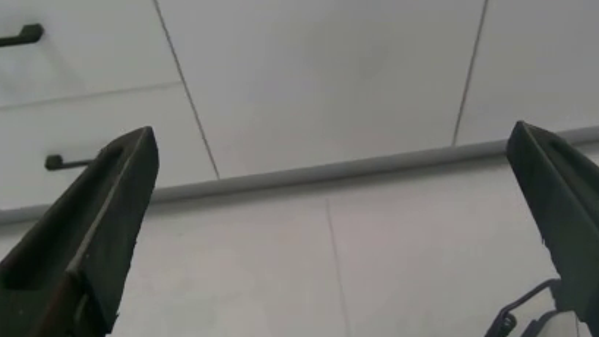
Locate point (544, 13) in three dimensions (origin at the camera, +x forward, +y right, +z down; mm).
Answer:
(598, 308, -194)

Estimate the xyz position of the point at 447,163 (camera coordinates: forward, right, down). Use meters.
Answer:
(0.892, 0.275, -0.009)

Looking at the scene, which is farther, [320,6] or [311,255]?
[311,255]

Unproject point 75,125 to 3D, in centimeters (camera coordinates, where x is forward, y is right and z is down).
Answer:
(65.2, -30.4, -5.9)

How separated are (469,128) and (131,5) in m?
0.52

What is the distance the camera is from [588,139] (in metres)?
0.90

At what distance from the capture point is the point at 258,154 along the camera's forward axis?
74.0 centimetres

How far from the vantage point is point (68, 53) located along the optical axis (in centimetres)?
56.2

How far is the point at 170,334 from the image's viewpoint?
729 mm

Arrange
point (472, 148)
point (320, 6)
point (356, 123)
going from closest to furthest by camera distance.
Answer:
point (320, 6), point (356, 123), point (472, 148)

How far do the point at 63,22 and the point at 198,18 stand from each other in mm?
148

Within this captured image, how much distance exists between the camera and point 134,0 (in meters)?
0.52

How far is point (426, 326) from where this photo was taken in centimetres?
71.2

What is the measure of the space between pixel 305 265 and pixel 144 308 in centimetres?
26.2

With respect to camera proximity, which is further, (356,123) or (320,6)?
(356,123)

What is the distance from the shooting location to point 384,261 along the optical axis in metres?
0.78

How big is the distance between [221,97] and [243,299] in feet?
1.05

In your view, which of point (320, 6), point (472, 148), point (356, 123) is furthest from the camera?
point (472, 148)

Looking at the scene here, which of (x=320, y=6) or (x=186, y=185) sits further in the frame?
(x=186, y=185)

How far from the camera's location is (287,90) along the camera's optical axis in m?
0.64

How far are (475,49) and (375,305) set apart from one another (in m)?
0.40

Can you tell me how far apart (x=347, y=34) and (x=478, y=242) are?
420 mm

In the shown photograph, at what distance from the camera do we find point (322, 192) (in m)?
0.87
